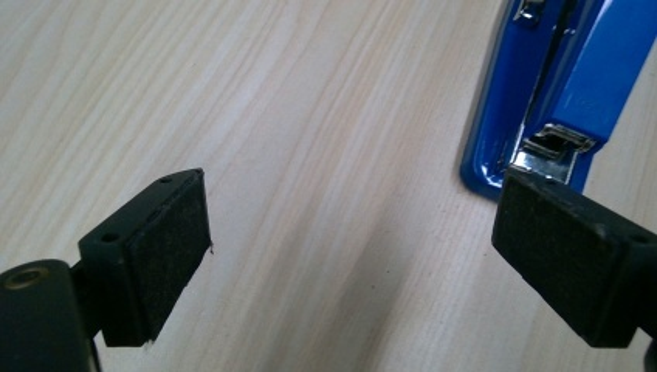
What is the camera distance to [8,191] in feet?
0.47

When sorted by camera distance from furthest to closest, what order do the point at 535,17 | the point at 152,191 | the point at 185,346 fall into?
the point at 535,17 → the point at 185,346 → the point at 152,191

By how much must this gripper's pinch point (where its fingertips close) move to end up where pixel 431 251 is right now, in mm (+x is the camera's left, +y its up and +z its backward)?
(-34, -26, -31)

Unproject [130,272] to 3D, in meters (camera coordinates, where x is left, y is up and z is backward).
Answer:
(0.037, -0.016, -0.063)

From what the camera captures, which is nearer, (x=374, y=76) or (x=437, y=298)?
(x=437, y=298)

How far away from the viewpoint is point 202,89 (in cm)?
16.0

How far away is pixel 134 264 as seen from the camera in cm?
6.3

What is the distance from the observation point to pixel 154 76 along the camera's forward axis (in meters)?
0.16

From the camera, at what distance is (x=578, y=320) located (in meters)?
0.07

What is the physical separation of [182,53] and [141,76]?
0.87 inches

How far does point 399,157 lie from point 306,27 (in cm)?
8.2

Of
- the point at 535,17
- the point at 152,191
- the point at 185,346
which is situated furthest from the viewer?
the point at 535,17

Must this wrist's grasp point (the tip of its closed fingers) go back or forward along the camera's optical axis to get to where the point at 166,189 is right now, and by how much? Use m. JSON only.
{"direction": "back", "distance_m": 0.028}

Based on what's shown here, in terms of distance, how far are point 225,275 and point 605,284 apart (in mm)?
122

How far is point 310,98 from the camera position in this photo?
16.0cm

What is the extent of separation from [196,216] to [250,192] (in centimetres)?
5.8

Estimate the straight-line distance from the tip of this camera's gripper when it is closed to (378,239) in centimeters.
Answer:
4.0

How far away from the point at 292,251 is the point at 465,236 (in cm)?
7.5

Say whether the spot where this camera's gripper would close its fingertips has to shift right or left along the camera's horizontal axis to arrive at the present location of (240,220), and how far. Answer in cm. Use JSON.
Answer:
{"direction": "left", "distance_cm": 4.7}

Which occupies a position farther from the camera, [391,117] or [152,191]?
[391,117]

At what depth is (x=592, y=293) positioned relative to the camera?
0.221 feet

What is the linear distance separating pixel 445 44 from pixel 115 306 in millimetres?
175

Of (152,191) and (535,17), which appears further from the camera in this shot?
(535,17)

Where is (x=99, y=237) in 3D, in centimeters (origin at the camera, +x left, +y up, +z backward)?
(4.3, -1.0, -6.3)

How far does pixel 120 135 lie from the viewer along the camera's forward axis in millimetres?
152

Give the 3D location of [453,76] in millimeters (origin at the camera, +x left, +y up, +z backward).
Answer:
(-61, 54, -165)

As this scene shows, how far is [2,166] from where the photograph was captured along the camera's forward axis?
147 mm
